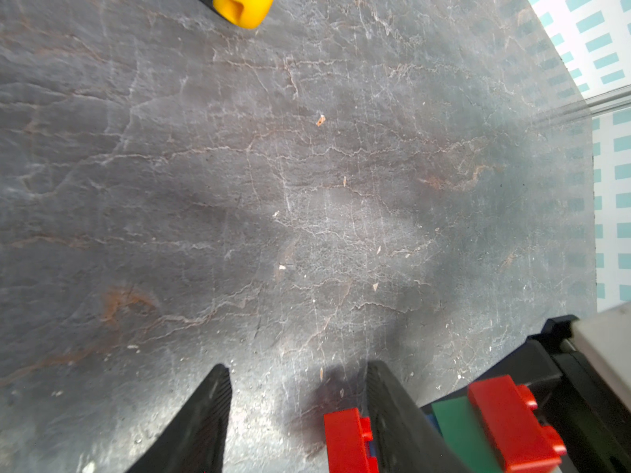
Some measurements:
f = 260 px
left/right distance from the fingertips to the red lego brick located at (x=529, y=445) I'd say 9.4 cm right.
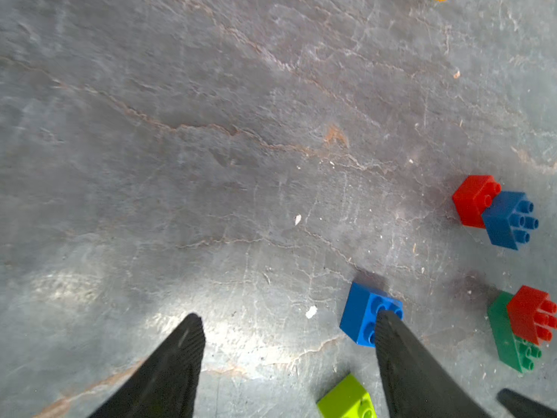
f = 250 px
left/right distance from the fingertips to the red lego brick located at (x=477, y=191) I'd say 16.1 cm right.
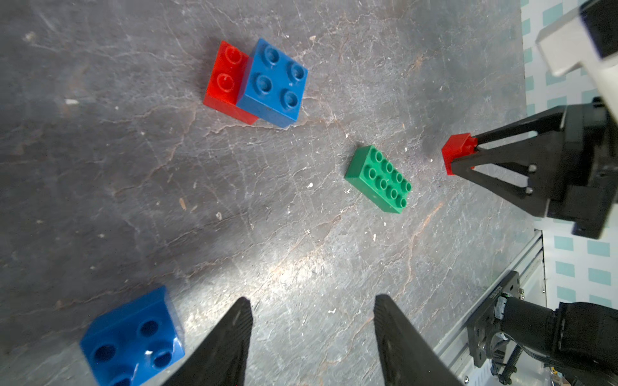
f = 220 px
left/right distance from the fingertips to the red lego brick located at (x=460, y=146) I'd say 15.3 cm right.
